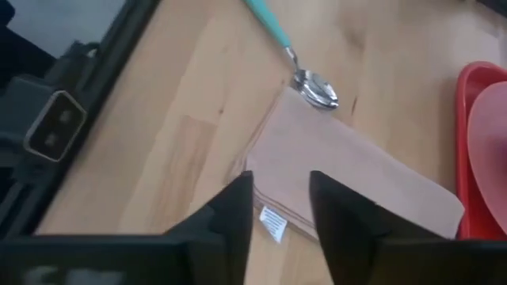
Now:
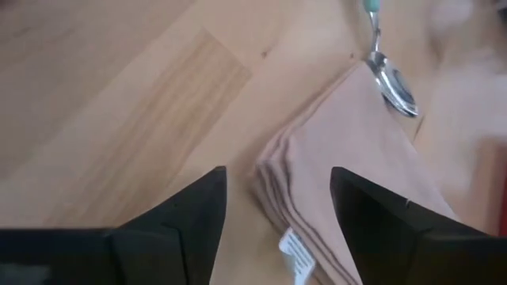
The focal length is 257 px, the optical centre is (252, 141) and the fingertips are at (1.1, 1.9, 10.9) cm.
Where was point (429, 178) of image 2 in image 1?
[370, 144]
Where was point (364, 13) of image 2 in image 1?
[283, 49]
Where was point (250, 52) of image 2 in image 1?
[212, 113]
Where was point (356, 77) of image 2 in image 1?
[284, 99]
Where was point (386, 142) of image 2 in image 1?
[324, 130]
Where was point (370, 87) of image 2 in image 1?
[298, 101]
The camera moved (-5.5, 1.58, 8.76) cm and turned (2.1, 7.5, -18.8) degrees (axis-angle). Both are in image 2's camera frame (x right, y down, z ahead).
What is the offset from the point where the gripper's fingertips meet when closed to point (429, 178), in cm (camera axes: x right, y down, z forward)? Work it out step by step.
In image 1: (370, 144)
Lens distortion: small
With the camera's turn undone = (370, 144) rotated by (-2.1, -7.5, 18.8) degrees = (324, 184)
Shift in x = 324 - 429 = -105 px
Pixels from centre = 324 - 252 = 72 px
Depth = (focal length × move right - pixels from centre × move ahead) / shift = (257 × (-5.5) - 72 × 8.76) / (-105) = (-1413.5 - 630.72) / (-105) = -2044.22 / (-105) = 19.5 cm
Right of the camera = (x - centre x) × depth / focal length = (429 - 252) × 19.5 / 257 = 13.4 cm
Down from the camera = (y - centre y) × depth / focal length = (178 - 141) × 19.5 / 257 = 2.8 cm
From the fingertips = (right, down, depth) - fingertips = (13.4, 2.8, 19.5) - (1.1, 1.9, 10.9) = (12.3, 0.9, 8.6) cm
If I closed now, would that point be between the fingertips? no
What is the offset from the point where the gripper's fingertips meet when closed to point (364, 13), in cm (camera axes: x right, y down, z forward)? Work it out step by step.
In image 1: (283, 49)
Lens distortion: small
With the camera's turn undone = (283, 49) rotated by (-2.1, -7.5, 18.8) degrees = (275, 70)
Shift in x = 275 - 364 = -89 px
Pixels from centre = 275 - 252 = 23 px
Depth = (focal length × move right - pixels from centre × move ahead) / shift = (257 × (-5.5) - 23 × 8.76) / (-89) = (-1413.5 - 201.48) / (-89) = -1614.98 / (-89) = 18.1 cm
Right of the camera ≈ 8.0 cm
Down from the camera ≈ -9.2 cm
From the fingertips = (right, down, depth) - fingertips = (8.0, -9.2, 18.1) - (1.1, 1.9, 10.9) = (6.9, -11.1, 7.2) cm
If I closed now, would that point be between the fingertips? no
